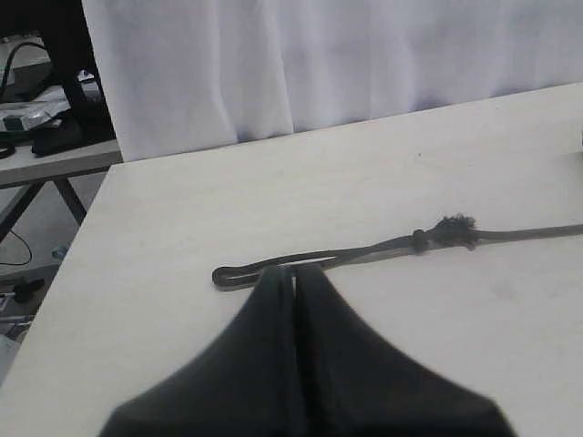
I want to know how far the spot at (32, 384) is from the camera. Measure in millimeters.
345 mm
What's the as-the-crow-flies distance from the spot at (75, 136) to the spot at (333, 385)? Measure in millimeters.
779 mm
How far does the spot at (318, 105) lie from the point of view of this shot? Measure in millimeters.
675 mm
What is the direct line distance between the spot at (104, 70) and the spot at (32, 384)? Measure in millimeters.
406 mm
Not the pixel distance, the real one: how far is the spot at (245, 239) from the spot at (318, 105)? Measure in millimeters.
291 mm
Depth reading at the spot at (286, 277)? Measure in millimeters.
106 mm
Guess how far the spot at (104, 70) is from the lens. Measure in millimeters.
600 mm
